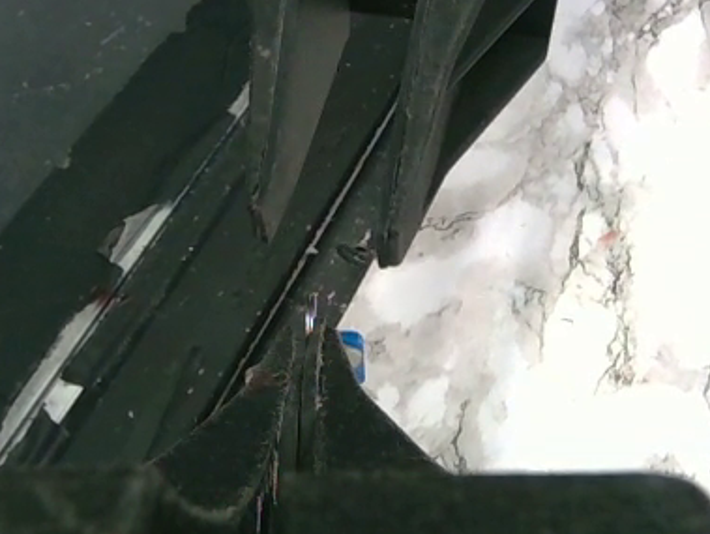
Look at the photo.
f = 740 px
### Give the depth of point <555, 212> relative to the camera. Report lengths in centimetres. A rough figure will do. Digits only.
34

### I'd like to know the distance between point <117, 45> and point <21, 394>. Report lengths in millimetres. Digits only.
192

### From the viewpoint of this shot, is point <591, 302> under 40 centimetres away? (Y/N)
Y

